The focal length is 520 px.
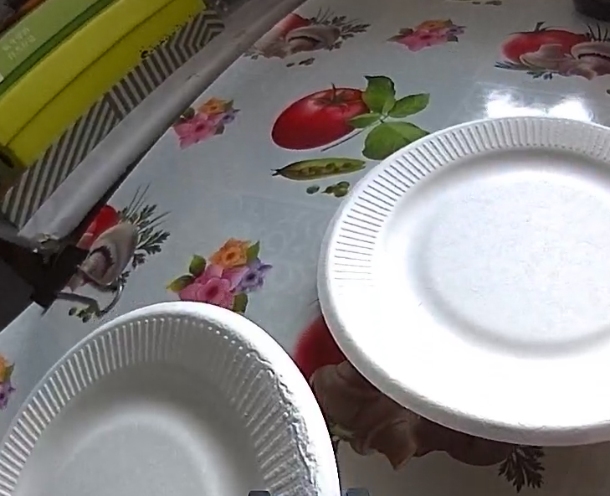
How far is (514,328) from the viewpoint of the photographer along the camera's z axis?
17.6 cm

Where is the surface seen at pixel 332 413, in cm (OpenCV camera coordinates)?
(1.1, 6.3, 18.9)

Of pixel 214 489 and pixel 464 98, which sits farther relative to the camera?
pixel 464 98

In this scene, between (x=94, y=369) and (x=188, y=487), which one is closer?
(x=188, y=487)

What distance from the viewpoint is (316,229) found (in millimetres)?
262

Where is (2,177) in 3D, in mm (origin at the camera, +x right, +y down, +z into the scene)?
(-328, -96, 498)

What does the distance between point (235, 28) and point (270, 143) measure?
30.0 centimetres

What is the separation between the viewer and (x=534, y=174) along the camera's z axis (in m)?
0.228

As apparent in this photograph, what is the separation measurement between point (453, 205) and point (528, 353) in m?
0.085

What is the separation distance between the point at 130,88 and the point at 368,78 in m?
0.268

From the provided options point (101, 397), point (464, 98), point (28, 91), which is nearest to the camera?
point (101, 397)

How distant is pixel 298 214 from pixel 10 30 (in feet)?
1.240

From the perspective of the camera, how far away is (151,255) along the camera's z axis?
0.306 m

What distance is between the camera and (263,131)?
35.2 cm

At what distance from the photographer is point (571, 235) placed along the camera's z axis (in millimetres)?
197

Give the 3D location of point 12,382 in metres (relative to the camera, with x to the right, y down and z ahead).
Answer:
(-0.190, 0.078, 0.287)

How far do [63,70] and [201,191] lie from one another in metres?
0.238

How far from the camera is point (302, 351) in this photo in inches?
8.45

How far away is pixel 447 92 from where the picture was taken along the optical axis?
1.003 ft

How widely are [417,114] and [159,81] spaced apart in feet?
1.088

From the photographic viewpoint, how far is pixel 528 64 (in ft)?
0.987

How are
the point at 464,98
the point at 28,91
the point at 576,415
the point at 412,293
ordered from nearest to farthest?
the point at 576,415 → the point at 412,293 → the point at 464,98 → the point at 28,91
